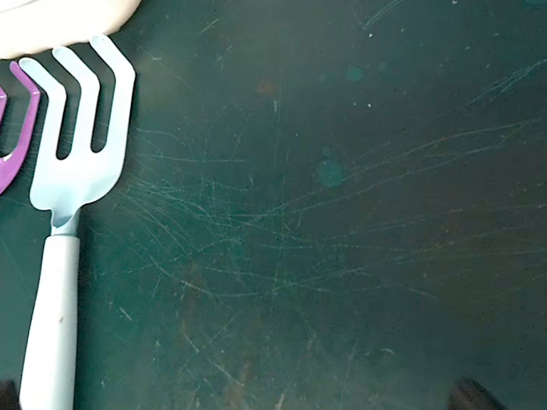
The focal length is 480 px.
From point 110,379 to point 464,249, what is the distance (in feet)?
0.56

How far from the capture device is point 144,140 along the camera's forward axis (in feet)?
0.87

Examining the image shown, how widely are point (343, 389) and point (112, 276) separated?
126 mm

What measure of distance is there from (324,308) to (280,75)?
4.34 inches

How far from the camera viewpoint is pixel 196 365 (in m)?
0.22

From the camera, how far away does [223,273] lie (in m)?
0.23

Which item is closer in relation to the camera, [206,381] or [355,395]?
[355,395]

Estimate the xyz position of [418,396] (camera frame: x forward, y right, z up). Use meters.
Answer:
(0.195, 0.052, -0.065)

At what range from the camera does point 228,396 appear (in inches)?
8.53

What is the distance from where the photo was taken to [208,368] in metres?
0.22

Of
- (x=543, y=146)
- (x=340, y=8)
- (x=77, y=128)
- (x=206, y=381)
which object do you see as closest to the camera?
(x=543, y=146)

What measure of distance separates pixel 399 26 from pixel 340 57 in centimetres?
3.0

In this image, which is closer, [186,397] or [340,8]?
[186,397]

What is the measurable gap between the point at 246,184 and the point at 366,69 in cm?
7.8

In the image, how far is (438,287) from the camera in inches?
7.92

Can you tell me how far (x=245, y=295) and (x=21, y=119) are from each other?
19.9 cm

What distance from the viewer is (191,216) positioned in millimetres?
243

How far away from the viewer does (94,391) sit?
9.36 inches

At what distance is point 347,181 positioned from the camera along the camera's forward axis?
0.22 m

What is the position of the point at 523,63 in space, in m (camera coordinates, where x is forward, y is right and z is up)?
(0.210, 0.104, 0.057)

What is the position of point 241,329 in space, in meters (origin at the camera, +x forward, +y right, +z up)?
(0.222, -0.016, -0.051)

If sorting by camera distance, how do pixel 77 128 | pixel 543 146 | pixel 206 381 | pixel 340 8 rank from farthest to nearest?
pixel 77 128, pixel 340 8, pixel 206 381, pixel 543 146

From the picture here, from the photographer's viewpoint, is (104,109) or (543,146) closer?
(543,146)
